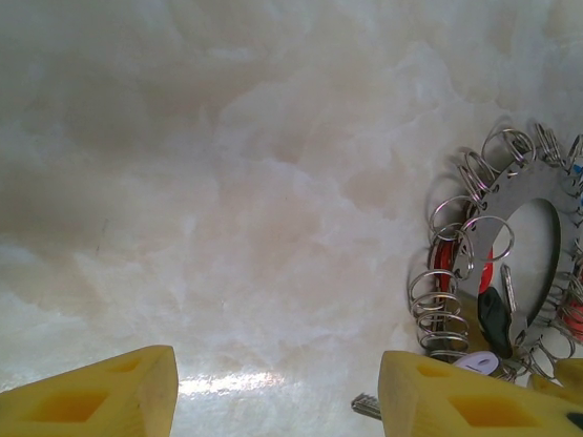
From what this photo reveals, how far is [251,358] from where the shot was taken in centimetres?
15.5

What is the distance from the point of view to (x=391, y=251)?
0.609ft

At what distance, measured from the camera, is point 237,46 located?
5.16 inches

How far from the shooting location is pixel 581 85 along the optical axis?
0.25 meters

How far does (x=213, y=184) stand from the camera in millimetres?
135

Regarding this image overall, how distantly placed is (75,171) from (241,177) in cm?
5.1

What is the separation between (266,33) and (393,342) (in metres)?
0.15

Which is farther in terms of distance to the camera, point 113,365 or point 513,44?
point 513,44

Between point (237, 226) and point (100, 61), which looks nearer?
point (100, 61)

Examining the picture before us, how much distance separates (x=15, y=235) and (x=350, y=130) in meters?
0.12

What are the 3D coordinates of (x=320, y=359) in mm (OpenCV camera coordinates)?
(12, 59, 174)

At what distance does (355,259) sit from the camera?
17.5cm

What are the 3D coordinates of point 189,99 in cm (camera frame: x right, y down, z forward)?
(-3.1, -3.7, 12.6)

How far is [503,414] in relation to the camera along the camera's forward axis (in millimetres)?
72

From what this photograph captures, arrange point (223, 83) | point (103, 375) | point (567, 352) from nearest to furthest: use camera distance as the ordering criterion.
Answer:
point (103, 375) → point (223, 83) → point (567, 352)

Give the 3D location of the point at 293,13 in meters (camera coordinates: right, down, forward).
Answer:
(0.001, -0.070, 0.139)

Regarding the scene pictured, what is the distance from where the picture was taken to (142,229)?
0.12 meters

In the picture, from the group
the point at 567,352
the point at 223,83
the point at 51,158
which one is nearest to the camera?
the point at 51,158

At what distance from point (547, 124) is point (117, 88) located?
9.01 inches

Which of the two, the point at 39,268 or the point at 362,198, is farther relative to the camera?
the point at 362,198

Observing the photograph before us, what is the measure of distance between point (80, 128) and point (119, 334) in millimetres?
63

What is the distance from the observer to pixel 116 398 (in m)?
0.07

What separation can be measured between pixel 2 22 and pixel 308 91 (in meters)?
0.09
